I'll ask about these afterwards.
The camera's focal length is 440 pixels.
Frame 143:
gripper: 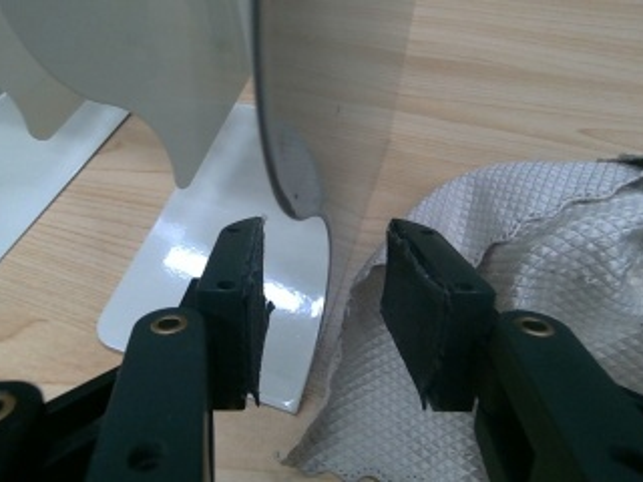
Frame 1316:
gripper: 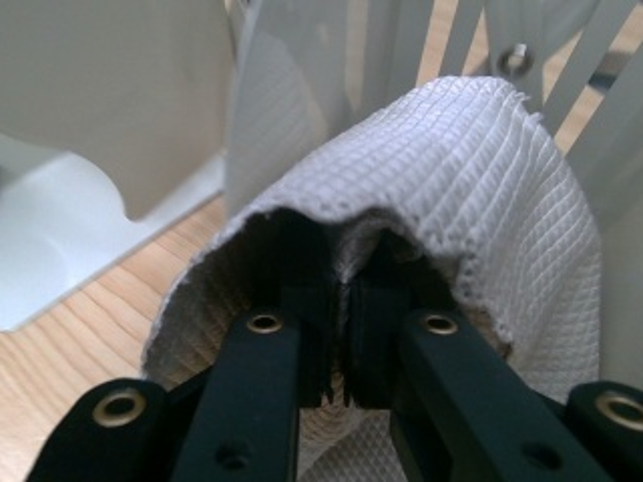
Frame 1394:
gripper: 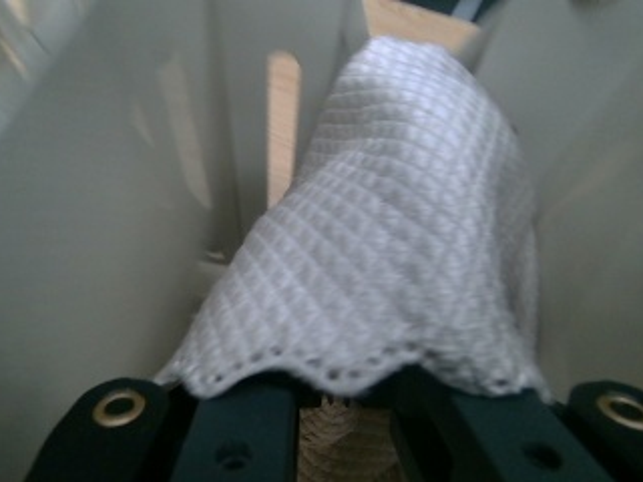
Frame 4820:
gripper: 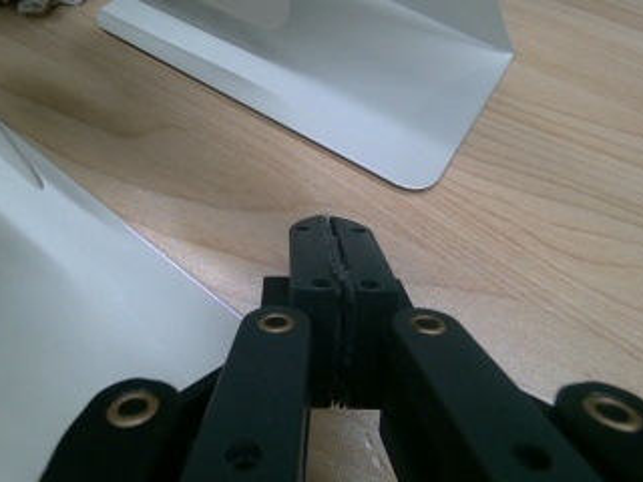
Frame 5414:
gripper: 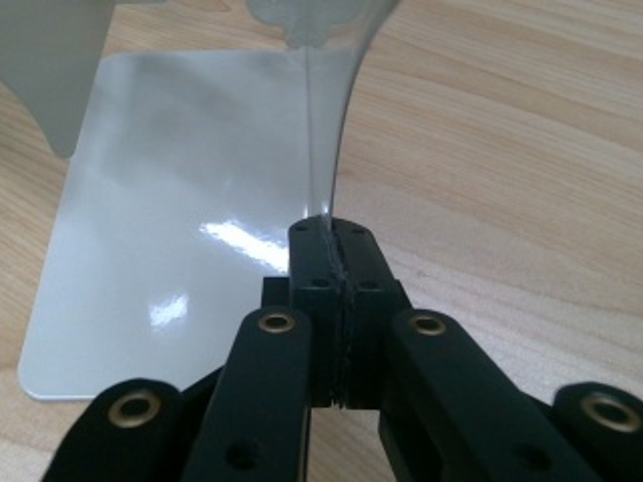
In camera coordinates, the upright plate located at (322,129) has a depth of 15.9 centimetres.
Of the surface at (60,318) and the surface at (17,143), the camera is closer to the surface at (60,318).
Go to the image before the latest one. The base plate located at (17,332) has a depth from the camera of 9.7 centimetres.
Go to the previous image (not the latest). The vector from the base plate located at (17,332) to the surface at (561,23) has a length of 22.5 centimetres.
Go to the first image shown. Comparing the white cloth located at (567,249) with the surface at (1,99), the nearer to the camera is the white cloth located at (567,249).
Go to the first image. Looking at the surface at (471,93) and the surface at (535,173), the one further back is the surface at (471,93).
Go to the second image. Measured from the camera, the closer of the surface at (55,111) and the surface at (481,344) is the surface at (481,344).
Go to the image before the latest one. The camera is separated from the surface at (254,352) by 6.3 centimetres.
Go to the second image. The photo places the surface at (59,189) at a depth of 22.7 centimetres.
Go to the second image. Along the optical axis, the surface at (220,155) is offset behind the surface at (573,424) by 17.9 centimetres.
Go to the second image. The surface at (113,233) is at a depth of 21.2 centimetres.
